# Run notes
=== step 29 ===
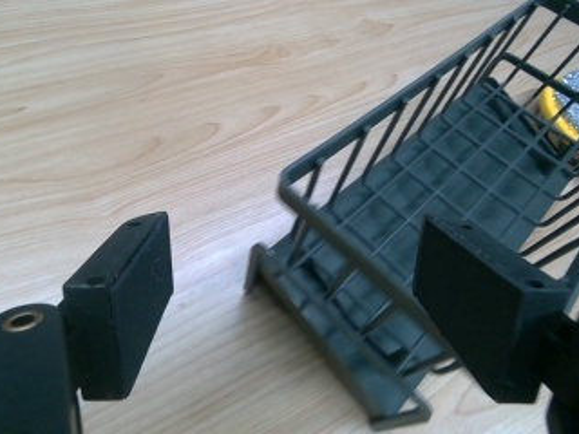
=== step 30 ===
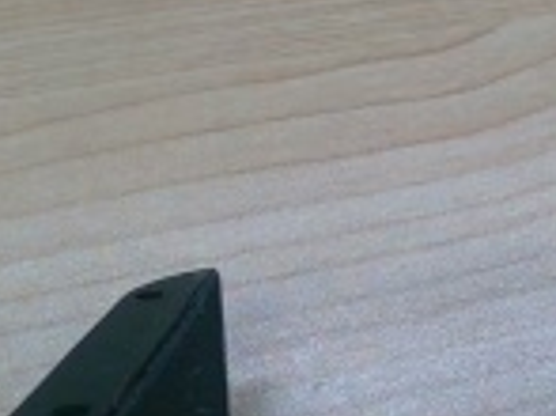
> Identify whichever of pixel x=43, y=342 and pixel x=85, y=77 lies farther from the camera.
pixel x=85, y=77
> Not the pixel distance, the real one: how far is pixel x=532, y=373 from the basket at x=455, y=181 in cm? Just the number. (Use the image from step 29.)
22.1
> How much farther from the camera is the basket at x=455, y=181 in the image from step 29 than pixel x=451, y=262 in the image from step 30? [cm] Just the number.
15.7
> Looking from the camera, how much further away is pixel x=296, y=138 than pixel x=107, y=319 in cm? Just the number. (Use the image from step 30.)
5.1
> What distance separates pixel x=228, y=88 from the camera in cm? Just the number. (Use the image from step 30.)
14.2
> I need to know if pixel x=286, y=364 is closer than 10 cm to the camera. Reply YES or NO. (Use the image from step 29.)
NO
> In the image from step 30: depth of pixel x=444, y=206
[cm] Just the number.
12.4
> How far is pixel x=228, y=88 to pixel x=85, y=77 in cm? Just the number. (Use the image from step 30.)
2.5
